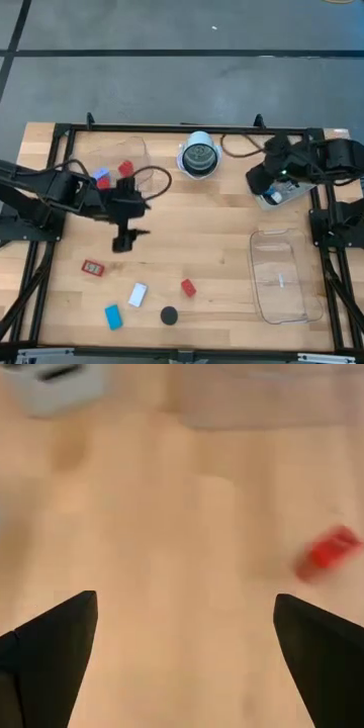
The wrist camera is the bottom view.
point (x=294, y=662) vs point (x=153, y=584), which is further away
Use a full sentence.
Looking at point (x=294, y=662) and point (x=153, y=584), the one further back is point (x=153, y=584).

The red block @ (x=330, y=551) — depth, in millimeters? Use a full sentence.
The distance between the camera and the red block @ (x=330, y=551) comes out to 313 millimeters.

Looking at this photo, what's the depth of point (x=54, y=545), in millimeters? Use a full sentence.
The distance from the camera to point (x=54, y=545) is 364 millimeters.

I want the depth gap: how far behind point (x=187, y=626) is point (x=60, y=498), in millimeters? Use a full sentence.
Seen from the camera, point (x=60, y=498) lies further off than point (x=187, y=626) by about 56 millimeters.

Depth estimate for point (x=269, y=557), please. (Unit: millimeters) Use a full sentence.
The camera sees point (x=269, y=557) at a depth of 368 millimeters.

